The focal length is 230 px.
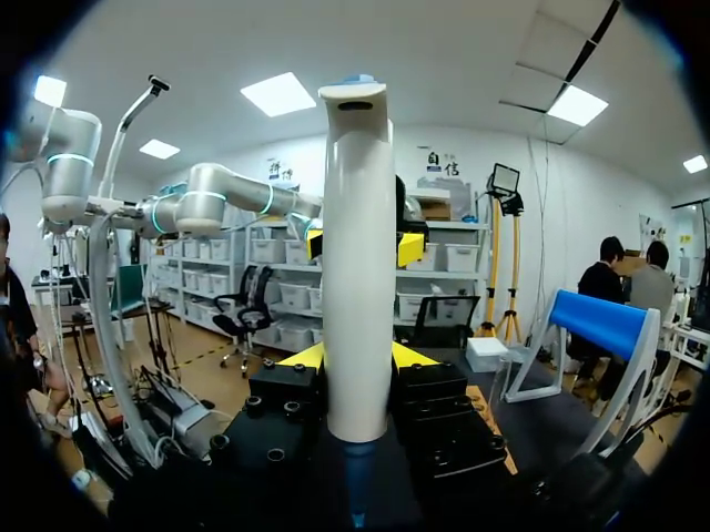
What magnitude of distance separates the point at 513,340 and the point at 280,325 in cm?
247.5

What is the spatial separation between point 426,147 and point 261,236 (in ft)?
7.271

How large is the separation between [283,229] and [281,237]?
9.7 cm

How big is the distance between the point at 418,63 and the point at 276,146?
2.174 metres

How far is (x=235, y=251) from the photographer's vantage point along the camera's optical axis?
2358 millimetres

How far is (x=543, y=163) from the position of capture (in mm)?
2009

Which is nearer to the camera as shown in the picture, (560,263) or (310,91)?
(310,91)

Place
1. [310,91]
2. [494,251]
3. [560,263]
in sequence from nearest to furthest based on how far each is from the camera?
[494,251], [310,91], [560,263]

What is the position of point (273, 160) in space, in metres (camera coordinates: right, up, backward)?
(-1.166, 1.350, -2.820)

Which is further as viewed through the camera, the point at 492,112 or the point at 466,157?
the point at 466,157

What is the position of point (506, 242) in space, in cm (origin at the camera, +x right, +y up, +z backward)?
(155.1, 18.7, -212.6)

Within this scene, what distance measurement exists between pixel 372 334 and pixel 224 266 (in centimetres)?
317.2

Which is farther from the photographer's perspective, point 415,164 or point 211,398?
point 415,164

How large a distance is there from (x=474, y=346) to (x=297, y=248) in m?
1.807

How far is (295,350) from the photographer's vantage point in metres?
2.136

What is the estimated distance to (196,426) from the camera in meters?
0.641

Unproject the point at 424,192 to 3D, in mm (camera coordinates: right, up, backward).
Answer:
(567, 593, -1945)

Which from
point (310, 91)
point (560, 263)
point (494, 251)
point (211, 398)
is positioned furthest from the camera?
point (560, 263)

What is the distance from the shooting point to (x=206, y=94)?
1.555 meters

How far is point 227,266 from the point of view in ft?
8.805

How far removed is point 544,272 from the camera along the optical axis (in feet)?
6.704

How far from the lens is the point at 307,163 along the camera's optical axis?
269.6 centimetres

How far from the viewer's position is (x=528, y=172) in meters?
2.069
